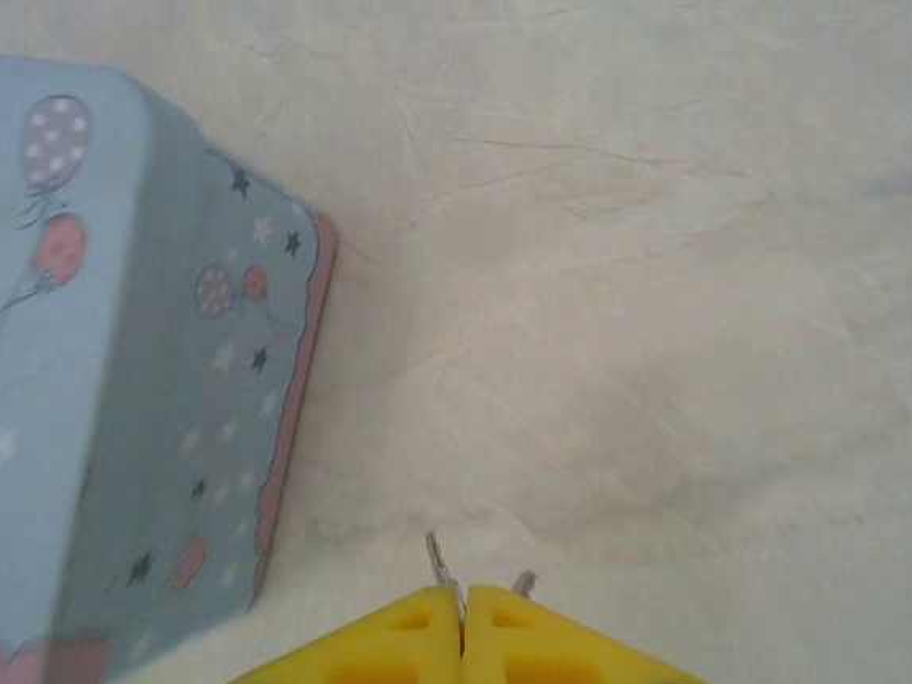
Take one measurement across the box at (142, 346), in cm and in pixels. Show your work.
Real size ≈ 11.5 cm
Edge pixels: (142, 88), (142, 665)
Size in pixels = 665 − 88 = 577 px
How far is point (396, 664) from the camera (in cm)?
7.1
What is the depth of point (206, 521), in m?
0.15
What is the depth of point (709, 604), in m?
0.15
